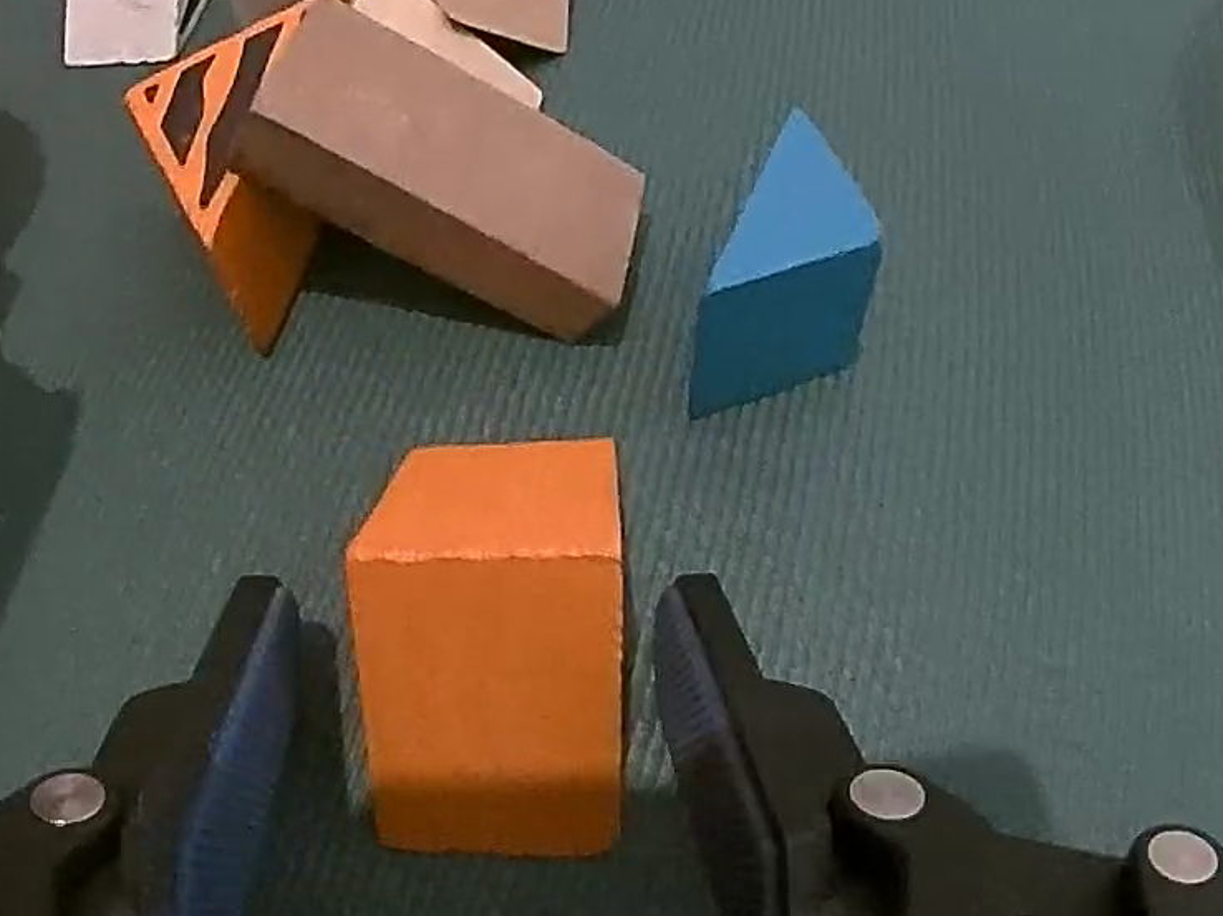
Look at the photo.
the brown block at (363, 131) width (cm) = 3.0
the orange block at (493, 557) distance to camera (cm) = 10.4
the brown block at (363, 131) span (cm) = 5.9
